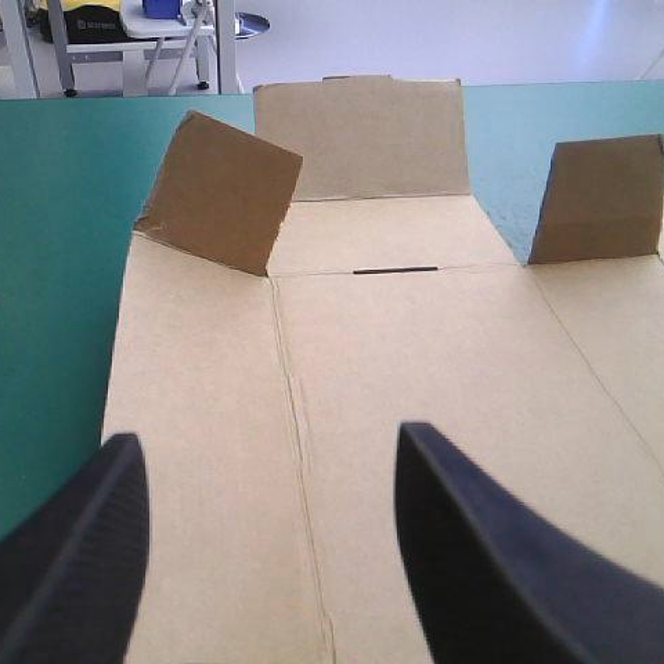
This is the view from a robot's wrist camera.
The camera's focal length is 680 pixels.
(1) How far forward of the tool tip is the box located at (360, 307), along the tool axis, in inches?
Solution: I'd say 12.2in.
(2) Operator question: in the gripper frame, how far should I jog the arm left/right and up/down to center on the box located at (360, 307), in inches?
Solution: It's 2.5in right and 3.6in down.
